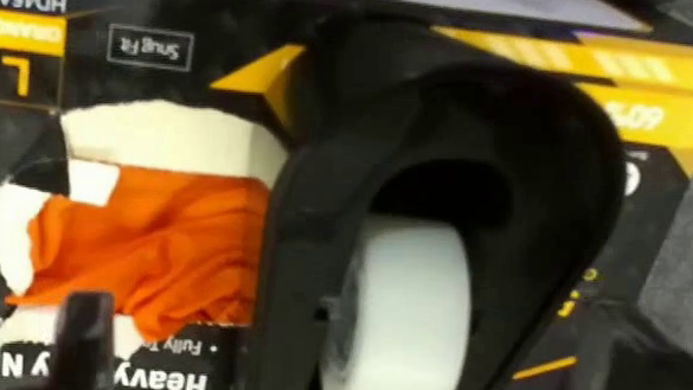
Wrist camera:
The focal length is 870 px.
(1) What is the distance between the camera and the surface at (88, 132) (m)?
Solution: Its depth is about 0.21 metres.
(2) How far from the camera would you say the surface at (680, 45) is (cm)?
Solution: Around 23 centimetres.
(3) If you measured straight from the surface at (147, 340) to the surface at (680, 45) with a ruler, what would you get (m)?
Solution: Looks like 0.15 metres.
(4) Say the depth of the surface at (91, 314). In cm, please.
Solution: Maybe 14 centimetres.
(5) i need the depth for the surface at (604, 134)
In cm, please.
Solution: It's roughly 16 centimetres from the lens.
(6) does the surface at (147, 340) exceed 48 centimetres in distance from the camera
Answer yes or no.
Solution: No.
